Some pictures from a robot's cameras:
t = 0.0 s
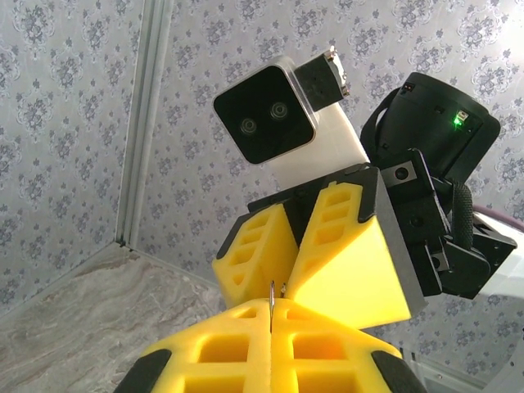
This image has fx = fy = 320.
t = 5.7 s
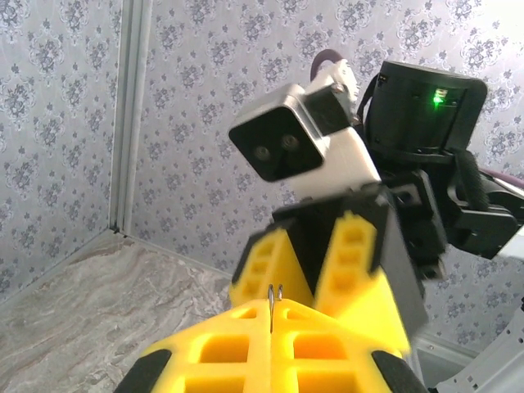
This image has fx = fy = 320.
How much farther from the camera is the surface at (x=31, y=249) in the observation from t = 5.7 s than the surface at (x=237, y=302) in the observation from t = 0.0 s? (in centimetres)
51.9 centimetres.
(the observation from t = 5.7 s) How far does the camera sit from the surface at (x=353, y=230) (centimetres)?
14.4 centimetres.
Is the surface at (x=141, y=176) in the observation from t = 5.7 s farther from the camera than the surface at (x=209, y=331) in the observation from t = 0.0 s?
Yes.
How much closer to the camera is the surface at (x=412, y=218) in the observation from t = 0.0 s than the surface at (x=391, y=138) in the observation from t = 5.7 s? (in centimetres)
6.3 centimetres.
